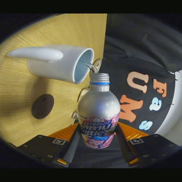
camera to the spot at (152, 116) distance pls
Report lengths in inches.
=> 24.9 inches
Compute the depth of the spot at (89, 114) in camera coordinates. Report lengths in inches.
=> 3.8 inches
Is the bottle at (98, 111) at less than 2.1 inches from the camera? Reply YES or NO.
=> NO
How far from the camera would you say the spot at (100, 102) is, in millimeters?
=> 97 millimeters
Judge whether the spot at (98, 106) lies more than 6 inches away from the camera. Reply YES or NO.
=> NO
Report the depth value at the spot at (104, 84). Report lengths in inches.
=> 4.0 inches
